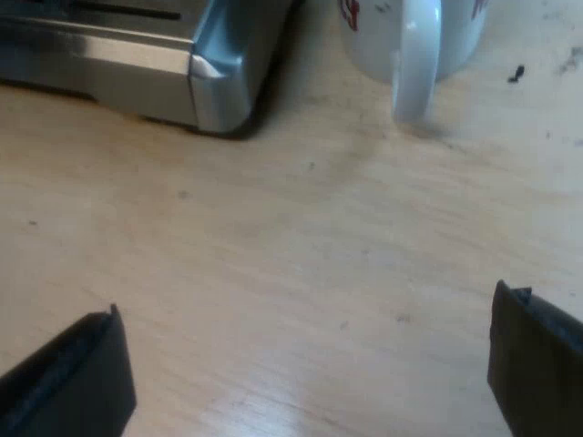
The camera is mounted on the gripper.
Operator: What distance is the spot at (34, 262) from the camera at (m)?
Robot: About 0.306m
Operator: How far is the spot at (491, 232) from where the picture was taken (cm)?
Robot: About 27.9cm
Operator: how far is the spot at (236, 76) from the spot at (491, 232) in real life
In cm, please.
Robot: About 14.8cm
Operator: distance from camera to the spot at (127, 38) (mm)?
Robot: About 279mm
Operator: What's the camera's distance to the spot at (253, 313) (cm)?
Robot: About 27.9cm
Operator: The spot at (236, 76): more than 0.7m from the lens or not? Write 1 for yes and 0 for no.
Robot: 0
